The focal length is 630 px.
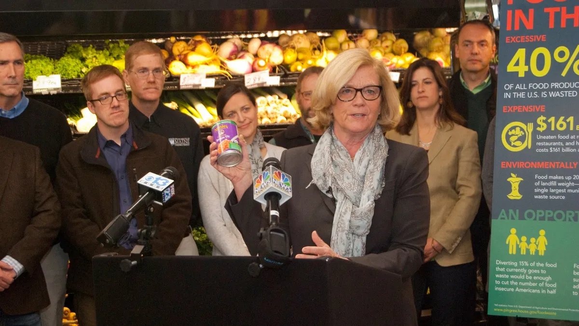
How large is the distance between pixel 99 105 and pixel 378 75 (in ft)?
5.76

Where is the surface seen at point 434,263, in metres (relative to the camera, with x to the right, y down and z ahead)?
(0.86, 0.60, 3.76)

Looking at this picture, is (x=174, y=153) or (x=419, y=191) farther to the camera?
(x=174, y=153)

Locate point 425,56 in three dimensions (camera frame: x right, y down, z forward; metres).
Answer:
(1.09, -0.86, 5.09)

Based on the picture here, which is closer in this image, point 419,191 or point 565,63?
point 419,191

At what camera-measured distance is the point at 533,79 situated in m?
3.18

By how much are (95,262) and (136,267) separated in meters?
0.14

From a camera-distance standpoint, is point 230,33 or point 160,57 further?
point 230,33

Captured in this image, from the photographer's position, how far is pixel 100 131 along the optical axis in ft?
11.7

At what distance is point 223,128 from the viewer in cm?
221

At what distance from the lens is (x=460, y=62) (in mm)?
4348

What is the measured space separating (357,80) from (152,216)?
935 millimetres

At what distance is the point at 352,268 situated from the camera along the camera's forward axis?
1.67 meters

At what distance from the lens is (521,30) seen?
3160mm

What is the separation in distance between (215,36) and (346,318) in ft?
12.4

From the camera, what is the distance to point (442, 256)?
12.2 ft

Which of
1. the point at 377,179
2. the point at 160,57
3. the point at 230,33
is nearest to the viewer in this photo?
the point at 377,179

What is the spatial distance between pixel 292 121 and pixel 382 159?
103 inches

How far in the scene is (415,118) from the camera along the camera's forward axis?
405 centimetres

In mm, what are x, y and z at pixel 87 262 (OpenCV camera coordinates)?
(-1131, 559, 3553)

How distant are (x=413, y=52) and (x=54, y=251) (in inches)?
126

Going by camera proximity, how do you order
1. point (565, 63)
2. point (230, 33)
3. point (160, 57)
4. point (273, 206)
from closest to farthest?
point (273, 206), point (565, 63), point (160, 57), point (230, 33)

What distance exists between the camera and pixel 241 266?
5.52 ft
